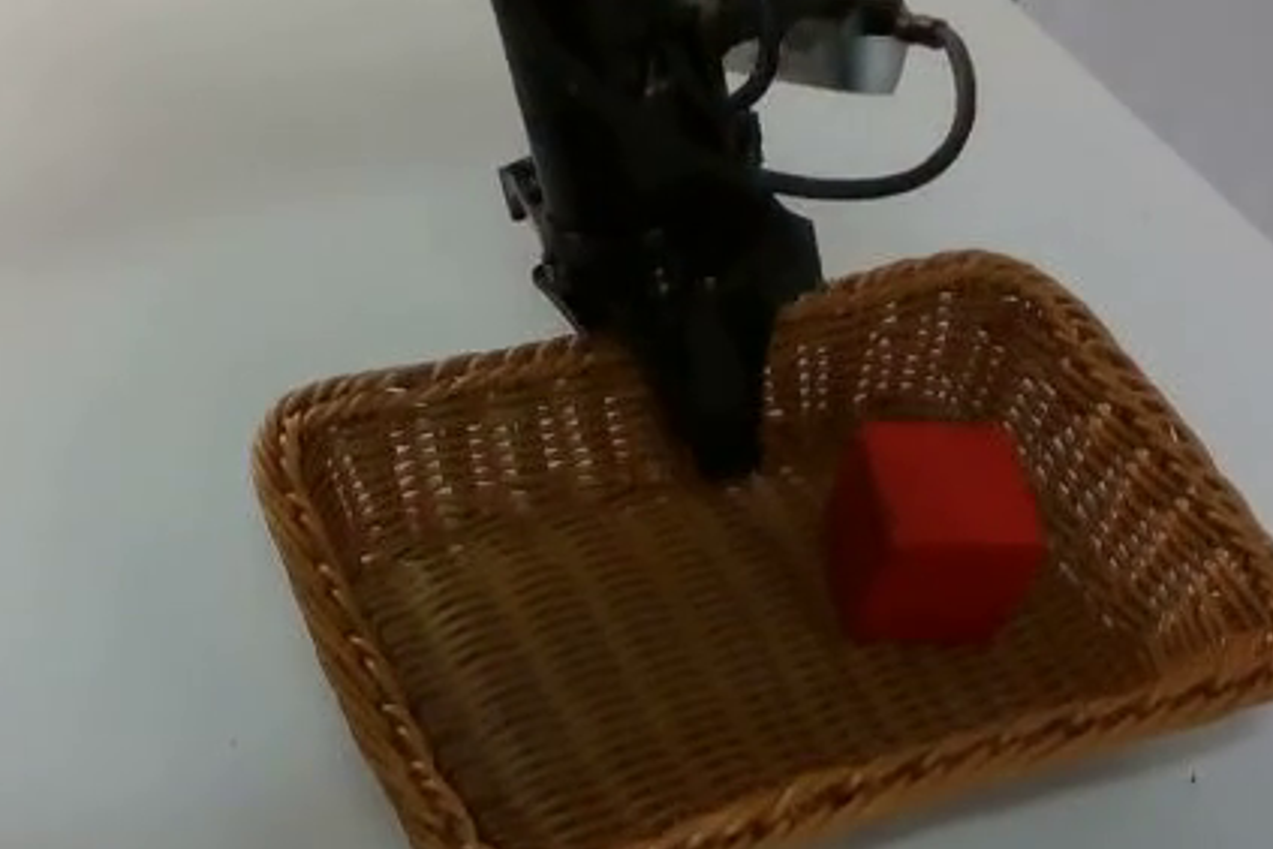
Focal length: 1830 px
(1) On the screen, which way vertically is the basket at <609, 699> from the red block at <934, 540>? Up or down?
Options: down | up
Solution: down
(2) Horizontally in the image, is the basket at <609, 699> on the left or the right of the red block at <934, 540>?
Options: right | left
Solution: left
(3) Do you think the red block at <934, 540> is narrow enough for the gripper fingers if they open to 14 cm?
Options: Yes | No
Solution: Yes
